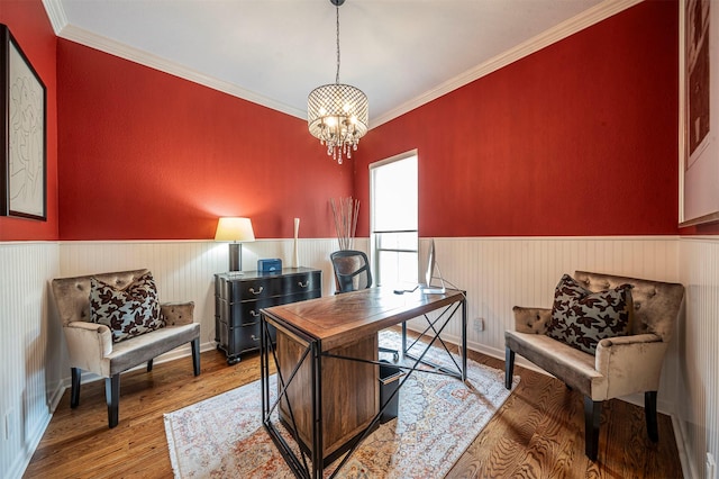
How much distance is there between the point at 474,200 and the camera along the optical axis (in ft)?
9.57

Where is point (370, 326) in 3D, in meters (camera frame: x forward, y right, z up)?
(1.44, 0.06, -0.46)

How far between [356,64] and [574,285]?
2734mm

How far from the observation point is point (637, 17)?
196 centimetres

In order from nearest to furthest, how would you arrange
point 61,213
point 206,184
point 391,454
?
point 391,454 → point 61,213 → point 206,184

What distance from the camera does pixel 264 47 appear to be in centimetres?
250

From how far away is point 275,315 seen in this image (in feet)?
5.20

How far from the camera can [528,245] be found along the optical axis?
2516mm

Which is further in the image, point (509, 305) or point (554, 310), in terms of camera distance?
point (509, 305)

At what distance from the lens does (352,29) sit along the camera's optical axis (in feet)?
7.50

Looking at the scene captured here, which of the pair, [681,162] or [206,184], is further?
[206,184]

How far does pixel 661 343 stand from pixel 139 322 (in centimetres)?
350

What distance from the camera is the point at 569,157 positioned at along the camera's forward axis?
2.29 metres

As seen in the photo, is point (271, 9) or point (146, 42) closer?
point (271, 9)

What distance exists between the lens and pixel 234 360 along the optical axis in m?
2.63

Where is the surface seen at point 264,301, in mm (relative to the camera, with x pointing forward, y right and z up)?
(2850, -994, -653)

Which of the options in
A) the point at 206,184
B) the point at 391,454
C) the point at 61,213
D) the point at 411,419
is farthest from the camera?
the point at 206,184

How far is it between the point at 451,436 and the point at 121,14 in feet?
12.6

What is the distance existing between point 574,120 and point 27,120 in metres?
3.88

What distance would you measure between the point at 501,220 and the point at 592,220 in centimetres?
70

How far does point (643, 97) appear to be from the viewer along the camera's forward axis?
1.95 m

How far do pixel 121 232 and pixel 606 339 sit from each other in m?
3.82

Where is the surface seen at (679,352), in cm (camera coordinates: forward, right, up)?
(179, 210, -74)
